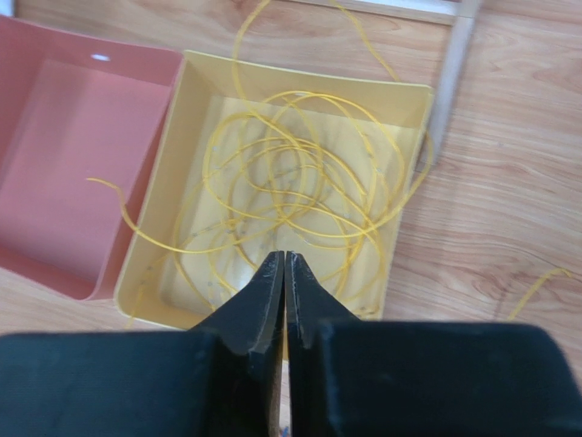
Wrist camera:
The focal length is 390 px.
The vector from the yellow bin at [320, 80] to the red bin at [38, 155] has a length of 280 mm.
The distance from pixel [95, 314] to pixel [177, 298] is 76 mm.
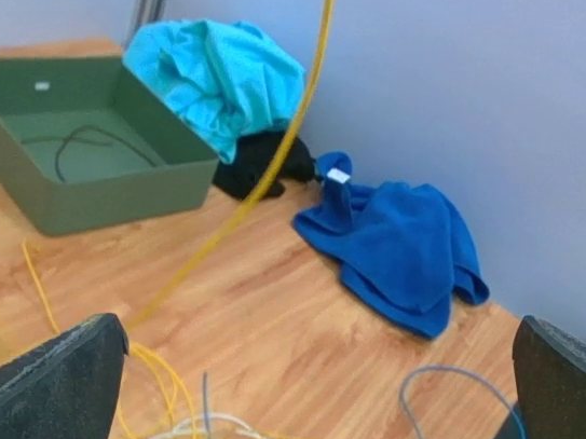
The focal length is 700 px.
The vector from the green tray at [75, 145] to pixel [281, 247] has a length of 237 mm.
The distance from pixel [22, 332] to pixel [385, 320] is 329 mm.
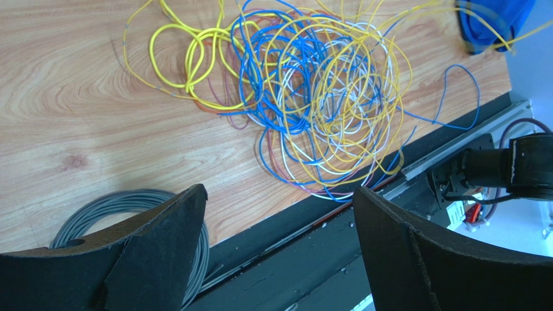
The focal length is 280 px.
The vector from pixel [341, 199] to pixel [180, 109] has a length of 217 mm.
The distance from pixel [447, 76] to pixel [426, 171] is 174 mm.
